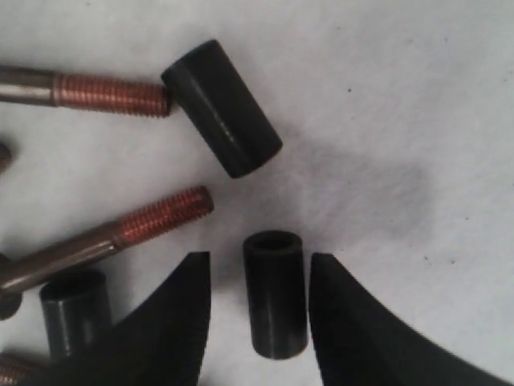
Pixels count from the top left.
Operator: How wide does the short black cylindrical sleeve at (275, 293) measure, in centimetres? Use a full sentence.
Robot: Width-wise, the short black cylindrical sleeve at (275, 293) comes in at 1.7 cm.
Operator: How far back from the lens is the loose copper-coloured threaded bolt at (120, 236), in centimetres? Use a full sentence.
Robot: The loose copper-coloured threaded bolt at (120, 236) appears at a camera distance of 11.2 cm.
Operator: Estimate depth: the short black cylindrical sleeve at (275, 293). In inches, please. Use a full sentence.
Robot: In this image, the depth of the short black cylindrical sleeve at (275, 293) is roughly 4.3 in.
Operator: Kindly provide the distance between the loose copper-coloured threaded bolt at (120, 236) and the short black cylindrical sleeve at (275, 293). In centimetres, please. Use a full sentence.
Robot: distance from the loose copper-coloured threaded bolt at (120, 236) to the short black cylindrical sleeve at (275, 293) is roughly 4.6 cm
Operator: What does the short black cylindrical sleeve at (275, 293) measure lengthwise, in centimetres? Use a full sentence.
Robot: The physical length of the short black cylindrical sleeve at (275, 293) comes to roughly 3.6 cm.
